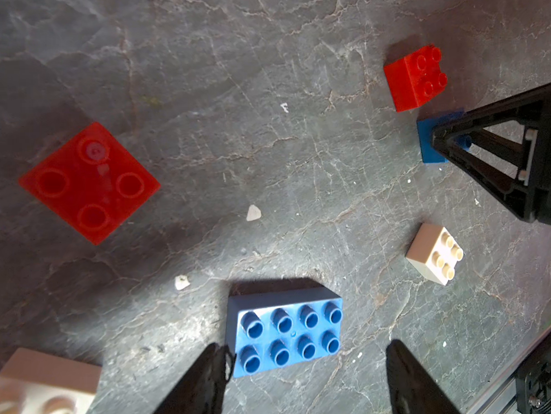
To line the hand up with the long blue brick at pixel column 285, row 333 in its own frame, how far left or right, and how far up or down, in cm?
left: 1.0 centimetres and down: 3.3 centimetres
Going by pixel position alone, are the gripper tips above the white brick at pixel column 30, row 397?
yes
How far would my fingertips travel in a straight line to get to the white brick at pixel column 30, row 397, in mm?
99 millimetres
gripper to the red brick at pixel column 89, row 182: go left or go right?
left
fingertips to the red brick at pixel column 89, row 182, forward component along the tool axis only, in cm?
3.1 centimetres
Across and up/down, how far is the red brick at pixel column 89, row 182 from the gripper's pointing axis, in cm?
left: 7.9 centimetres and up: 4.8 centimetres
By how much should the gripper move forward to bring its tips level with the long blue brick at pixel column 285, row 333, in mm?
35 millimetres
